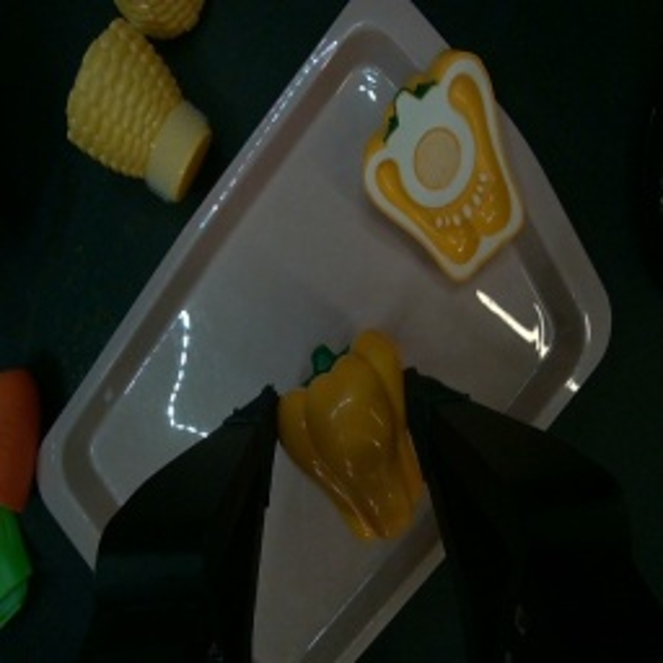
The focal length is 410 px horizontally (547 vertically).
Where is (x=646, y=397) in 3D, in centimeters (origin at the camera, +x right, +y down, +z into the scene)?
(14.7, 2.2, 18.9)

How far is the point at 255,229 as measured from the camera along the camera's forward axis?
176 millimetres

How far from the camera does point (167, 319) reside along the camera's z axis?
0.584 ft

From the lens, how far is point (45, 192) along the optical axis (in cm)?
17.4

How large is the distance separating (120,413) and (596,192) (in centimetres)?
22.6

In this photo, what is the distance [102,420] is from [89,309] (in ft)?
0.125

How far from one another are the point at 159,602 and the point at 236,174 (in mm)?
126

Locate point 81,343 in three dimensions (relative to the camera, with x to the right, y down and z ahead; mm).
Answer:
(-113, 3, 181)

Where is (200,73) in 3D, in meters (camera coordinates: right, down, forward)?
(-0.055, -0.082, 0.169)

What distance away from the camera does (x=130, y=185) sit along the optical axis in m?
0.173

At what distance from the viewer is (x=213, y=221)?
167mm

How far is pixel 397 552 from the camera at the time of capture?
7.43 inches

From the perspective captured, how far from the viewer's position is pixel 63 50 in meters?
0.167

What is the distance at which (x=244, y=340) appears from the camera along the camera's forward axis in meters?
0.182

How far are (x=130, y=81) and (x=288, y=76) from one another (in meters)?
0.062

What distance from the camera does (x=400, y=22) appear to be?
0.157 metres

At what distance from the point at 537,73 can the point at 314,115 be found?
9.6 cm

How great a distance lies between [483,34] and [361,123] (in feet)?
0.191
